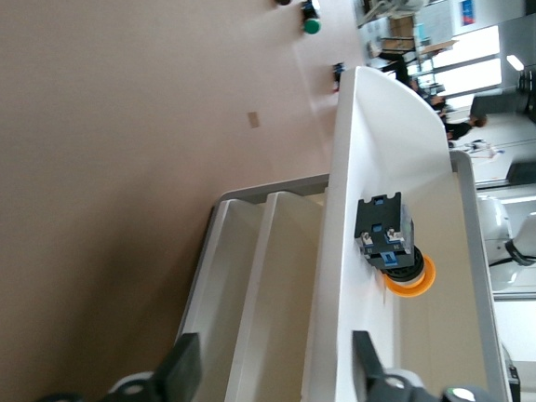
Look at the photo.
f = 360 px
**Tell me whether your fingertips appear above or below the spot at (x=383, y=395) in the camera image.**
In the camera image, the fingertips are above the spot at (x=383, y=395).

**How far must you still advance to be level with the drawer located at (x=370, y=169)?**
That'd be 133 millimeters.

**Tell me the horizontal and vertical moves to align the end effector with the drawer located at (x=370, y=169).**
67 millimeters to the right and 84 millimeters up, then it's aligned.

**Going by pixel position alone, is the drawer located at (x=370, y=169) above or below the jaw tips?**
In the photo, the drawer located at (x=370, y=169) is above the jaw tips.

